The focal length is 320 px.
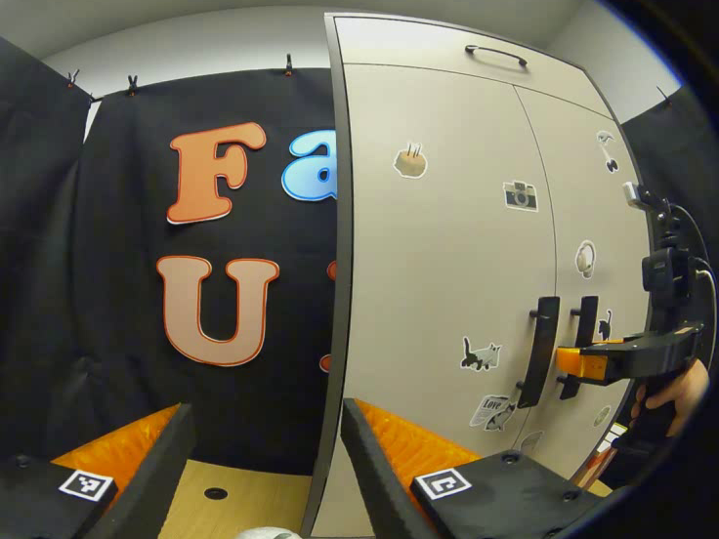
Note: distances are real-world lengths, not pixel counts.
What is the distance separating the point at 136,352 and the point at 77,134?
0.799 m

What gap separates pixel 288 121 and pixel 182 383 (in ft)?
2.982

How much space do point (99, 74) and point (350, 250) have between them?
1.576m

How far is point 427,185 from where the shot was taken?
1.105ft

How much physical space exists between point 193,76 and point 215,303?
88.6 cm

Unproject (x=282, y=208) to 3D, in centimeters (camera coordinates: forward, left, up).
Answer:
(74.8, 18.7, 17.4)

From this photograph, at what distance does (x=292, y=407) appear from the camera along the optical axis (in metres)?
0.771

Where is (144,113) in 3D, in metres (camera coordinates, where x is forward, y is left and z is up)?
(0.711, 0.650, 0.591)

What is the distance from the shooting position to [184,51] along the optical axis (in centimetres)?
86.4

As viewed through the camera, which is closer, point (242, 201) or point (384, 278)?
point (384, 278)

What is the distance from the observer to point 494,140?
1.136 ft

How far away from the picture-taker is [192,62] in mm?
873

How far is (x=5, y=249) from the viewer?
0.341 meters

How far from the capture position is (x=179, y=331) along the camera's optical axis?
2.336 ft

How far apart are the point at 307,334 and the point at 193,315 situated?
0.301 metres

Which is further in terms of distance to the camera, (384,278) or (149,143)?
(149,143)

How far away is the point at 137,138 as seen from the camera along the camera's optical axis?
69.6 centimetres

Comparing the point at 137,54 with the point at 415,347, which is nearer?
the point at 415,347

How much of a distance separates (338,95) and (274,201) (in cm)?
45.7

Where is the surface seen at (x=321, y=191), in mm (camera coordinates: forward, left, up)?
(765, 89, 223)

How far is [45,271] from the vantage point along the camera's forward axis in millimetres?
466
